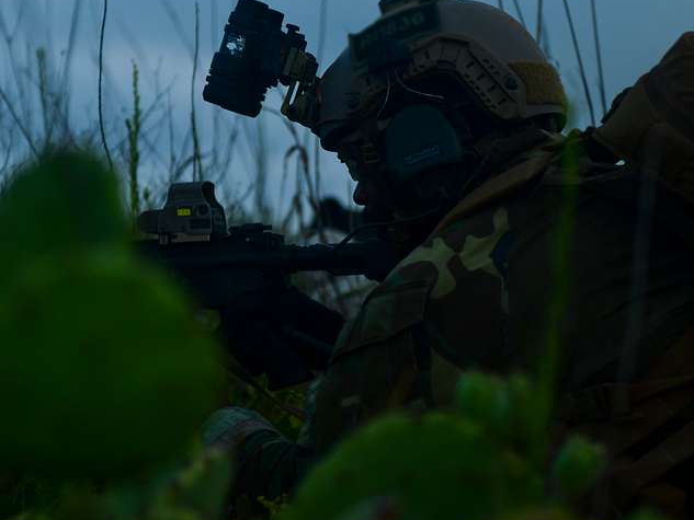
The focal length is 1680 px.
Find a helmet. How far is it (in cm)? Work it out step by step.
Position in the image: (433, 93)
Edges: (316, 134), (543, 55)
Size in the image = √((543 − 316)² + (134 − 55)²) = 240 px
Real size ≈ 26.9 cm
Distance = focal length × real size ÷ size in the image = 1680 × 26.9 ÷ 240 = 188.3 cm
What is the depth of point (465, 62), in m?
1.85
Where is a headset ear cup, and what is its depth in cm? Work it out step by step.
Position in the image: (420, 142)
Edges: (385, 160), (453, 127)
Size in the image = √((453 − 385)² + (160 − 127)²) = 76 px
Real size ≈ 8.3 cm
Distance = focal length × real size ÷ size in the image = 1680 × 8.3 ÷ 76 = 183.5 cm
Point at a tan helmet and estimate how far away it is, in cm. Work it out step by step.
Position in the image: (436, 50)
Edges: (327, 69), (544, 55)
Size in the image = √((544 − 327)² + (69 − 55)²) = 217 px
Real size ≈ 24.5 cm
Distance = focal length × real size ÷ size in the image = 1680 × 24.5 ÷ 217 = 189.7 cm
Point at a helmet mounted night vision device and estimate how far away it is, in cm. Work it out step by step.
Position in the image: (261, 65)
Edges: (229, 15), (307, 126)
Size in the image = √((307 − 229)² + (126 − 15)²) = 136 px
Real size ≈ 16.6 cm
Distance = focal length × real size ÷ size in the image = 1680 × 16.6 ÷ 136 = 205.1 cm
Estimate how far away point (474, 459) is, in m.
0.86
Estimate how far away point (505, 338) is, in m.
1.67
